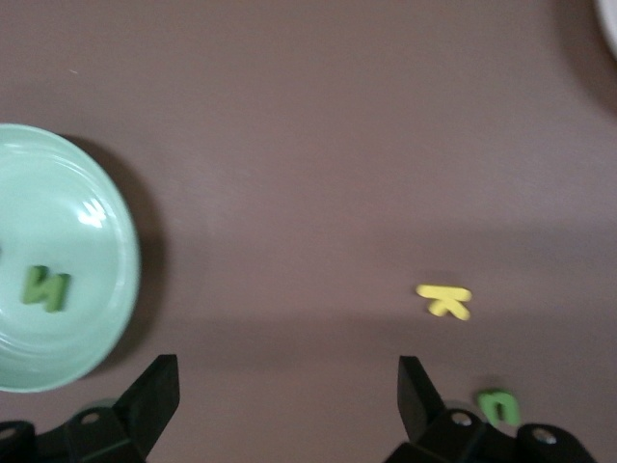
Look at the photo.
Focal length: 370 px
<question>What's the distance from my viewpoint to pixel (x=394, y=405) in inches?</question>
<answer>10.7</answer>
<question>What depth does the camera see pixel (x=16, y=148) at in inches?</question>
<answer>11.1</answer>
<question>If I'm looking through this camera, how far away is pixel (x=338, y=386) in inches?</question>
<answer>10.9</answer>
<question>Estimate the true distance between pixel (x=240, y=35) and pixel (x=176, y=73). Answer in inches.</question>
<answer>2.2</answer>
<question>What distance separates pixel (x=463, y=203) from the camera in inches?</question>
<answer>10.2</answer>
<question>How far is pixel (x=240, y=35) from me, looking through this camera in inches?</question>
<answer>10.7</answer>
